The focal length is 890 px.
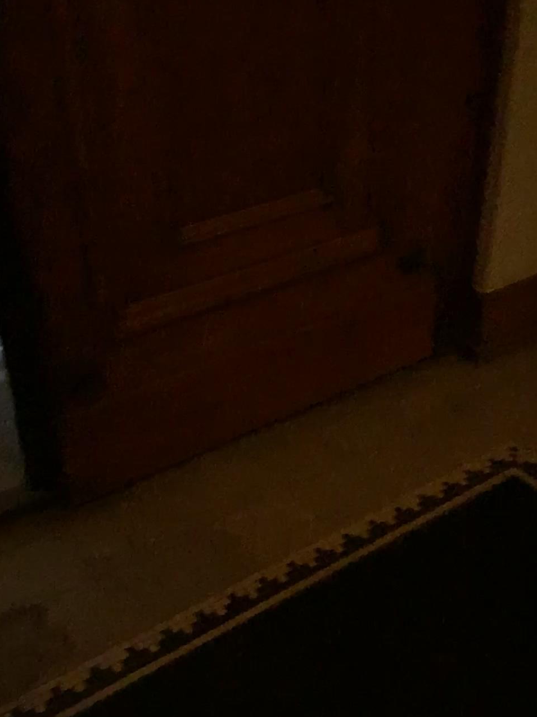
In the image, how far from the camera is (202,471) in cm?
227

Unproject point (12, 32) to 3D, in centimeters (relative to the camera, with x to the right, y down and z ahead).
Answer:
(-46, -58, 161)

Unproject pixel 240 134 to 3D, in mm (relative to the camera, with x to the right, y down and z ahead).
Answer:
(-63, -499, 1998)

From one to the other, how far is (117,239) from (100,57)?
38 cm

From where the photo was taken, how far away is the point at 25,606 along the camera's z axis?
1.90m

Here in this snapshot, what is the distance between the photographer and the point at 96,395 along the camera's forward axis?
2.07 metres

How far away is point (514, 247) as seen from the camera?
260 centimetres

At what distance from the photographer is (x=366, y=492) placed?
2190 millimetres

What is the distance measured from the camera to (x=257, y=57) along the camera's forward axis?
6.36 feet

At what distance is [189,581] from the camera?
195 centimetres

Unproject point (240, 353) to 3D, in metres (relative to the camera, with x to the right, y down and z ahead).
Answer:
(-0.07, -0.01, 2.26)

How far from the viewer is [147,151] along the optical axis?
1.87m

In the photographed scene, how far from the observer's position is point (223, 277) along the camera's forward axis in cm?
213

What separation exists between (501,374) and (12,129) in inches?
61.6

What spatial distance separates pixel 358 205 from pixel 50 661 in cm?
129

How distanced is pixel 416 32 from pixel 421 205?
455mm
